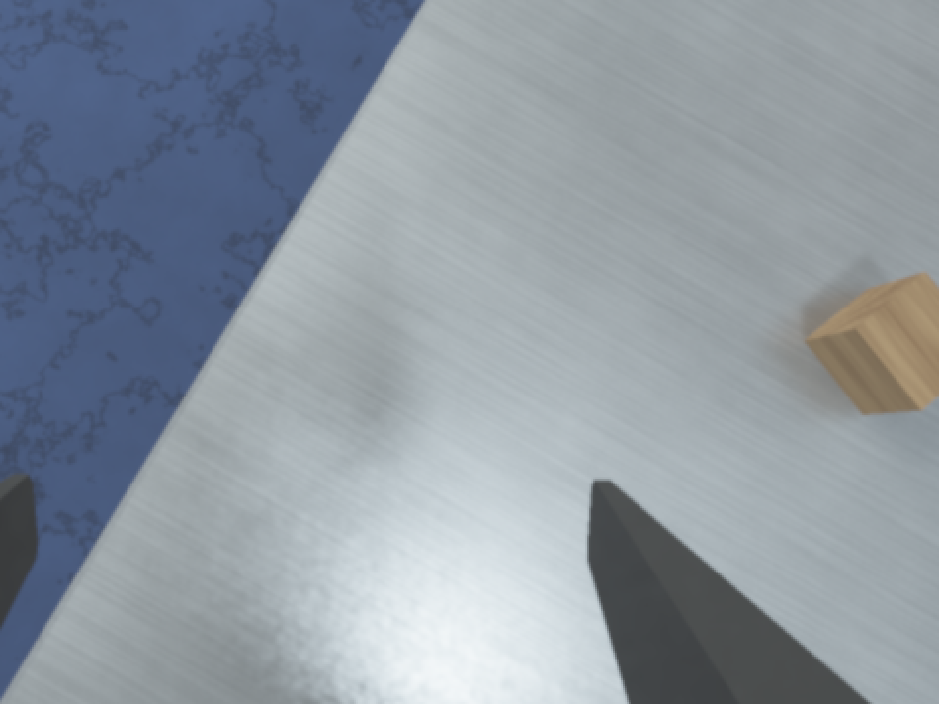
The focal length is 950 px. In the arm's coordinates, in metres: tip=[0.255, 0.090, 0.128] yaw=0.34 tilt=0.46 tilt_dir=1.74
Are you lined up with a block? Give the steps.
Block: at (896, 347)
Going straight down, the gripper lands at: (305, 488)
Gap right in the image ~ 0.154 m
Gap up in the image ~ 0.038 m
Image right, in the arm's axes = (cos(yaw), sin(yaw)) = (cos(0.34), sin(0.34)) = (0.943, 0.333)
Image up, in the arm's axes = (-sin(yaw), cos(yaw)) = (-0.333, 0.943)
Move = gap right * image right + gap up * image up = 0.154 * (0.943, 0.333) + 0.038 * (-0.333, 0.943) = (0.133, 0.087) m
Goal = tip + move = (0.255, 0.090) + (0.133, 0.087) = (0.388, 0.177) m
Distance to move = sqrt(0.133**2 + 0.087**2) = 0.159 m
Lined up (within 0.02 m)? 0.159 >= 0.02, so no
